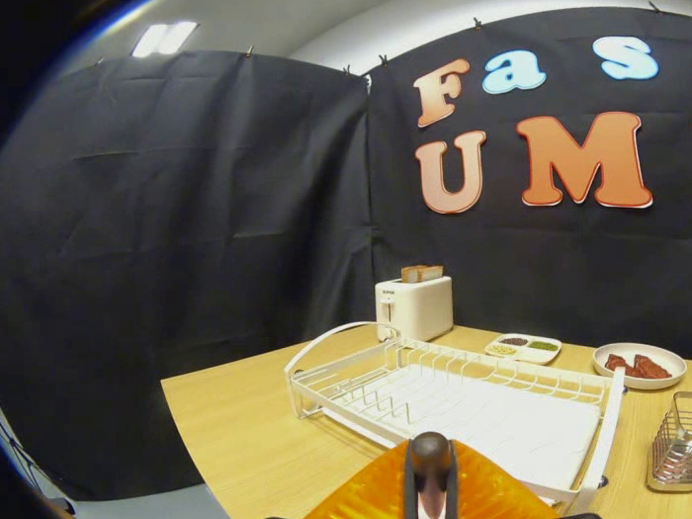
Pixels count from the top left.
(1) How far is the wooden table seen at (250, 435) from the white dish rack seen at (460, 400) in mm?
Solution: Approximately 311 mm.
(2) So how far away from us is the orange plate seen at (370, 506) in this picture in mm?
Solution: Approximately 72 mm.
(3) I'd like the distance from the camera to the white dish rack seen at (460, 400). Measure in mm.
Solution: Approximately 409 mm.
(4) The toaster seen at (413, 305): less than 910 mm from camera?
Solution: Yes.
